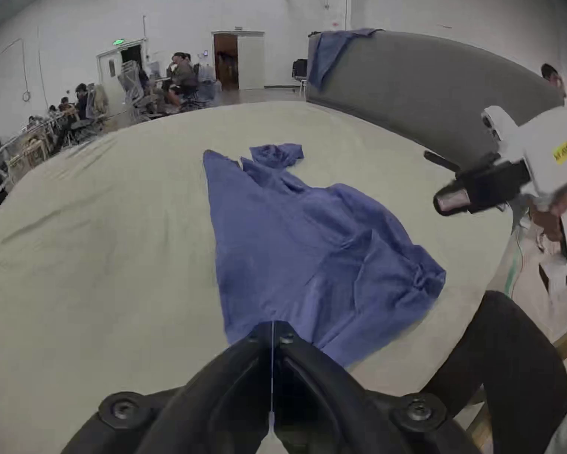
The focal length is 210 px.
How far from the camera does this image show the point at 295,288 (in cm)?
24.7

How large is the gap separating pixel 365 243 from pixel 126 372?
35.5 centimetres

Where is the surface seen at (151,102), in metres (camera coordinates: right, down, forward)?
(-2.278, -2.210, 2.825)

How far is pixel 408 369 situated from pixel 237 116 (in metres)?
1.098

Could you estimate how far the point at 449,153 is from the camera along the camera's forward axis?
0.671 meters

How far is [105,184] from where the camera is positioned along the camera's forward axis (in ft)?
1.437

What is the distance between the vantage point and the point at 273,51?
5635 millimetres

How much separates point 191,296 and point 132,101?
3.936 m

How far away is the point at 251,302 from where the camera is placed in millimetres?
234

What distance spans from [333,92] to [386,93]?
386 millimetres

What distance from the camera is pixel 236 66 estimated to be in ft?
18.236

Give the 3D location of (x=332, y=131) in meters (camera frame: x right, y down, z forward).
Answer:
(0.194, -0.374, 0.770)

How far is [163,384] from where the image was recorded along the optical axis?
15.5 cm

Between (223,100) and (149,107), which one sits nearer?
(149,107)

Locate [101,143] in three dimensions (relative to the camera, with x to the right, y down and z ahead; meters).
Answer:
(-0.902, -0.426, 0.739)

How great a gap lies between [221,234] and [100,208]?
0.330 metres

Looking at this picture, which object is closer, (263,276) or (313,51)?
(263,276)

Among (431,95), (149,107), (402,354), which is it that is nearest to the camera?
(402,354)

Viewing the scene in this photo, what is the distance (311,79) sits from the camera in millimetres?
1175

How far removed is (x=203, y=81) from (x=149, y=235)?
20.146 feet

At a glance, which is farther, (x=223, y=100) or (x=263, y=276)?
(x=223, y=100)

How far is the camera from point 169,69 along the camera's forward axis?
3.050 m

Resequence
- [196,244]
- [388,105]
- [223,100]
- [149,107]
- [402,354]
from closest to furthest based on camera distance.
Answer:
[402,354] → [196,244] → [388,105] → [149,107] → [223,100]
